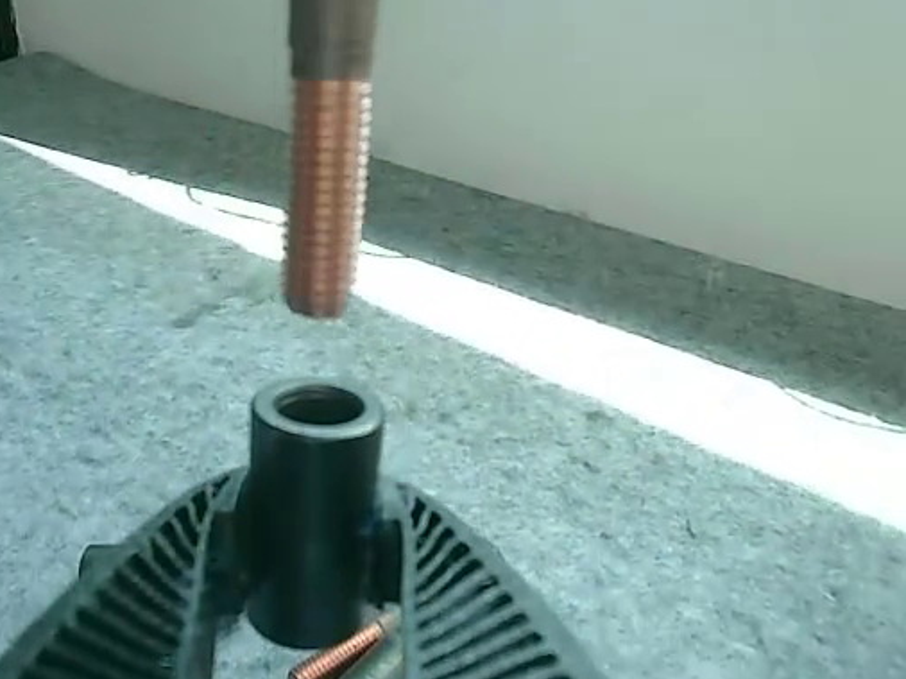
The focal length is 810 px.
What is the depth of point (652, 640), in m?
0.247
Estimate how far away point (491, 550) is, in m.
0.103
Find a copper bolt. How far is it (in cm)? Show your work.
Location: (330, 106)
Edge pixels: (319, 318), (334, 82)
Span in pixels = sqrt((334 - 319)^2 + (318 - 82)^2) = 236 px
Actual span: about 2.9 cm
Distance from the camera = focal length * actual span / span in pixels = 810 * 2.9 / 236 = 10.0 cm
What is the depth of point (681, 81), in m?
0.423
